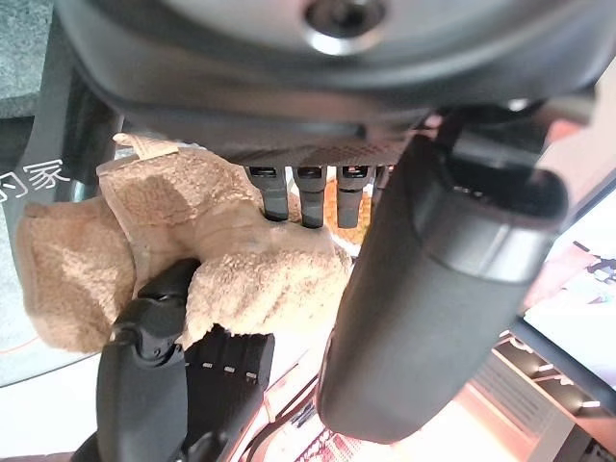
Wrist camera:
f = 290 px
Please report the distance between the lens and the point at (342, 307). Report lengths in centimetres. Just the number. 7.7
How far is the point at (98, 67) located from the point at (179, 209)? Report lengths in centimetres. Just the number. 12.2
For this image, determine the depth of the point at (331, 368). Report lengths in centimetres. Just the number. 8.1
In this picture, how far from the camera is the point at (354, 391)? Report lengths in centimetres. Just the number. 7.5
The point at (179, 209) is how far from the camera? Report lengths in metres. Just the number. 0.164
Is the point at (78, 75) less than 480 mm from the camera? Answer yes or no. Yes.
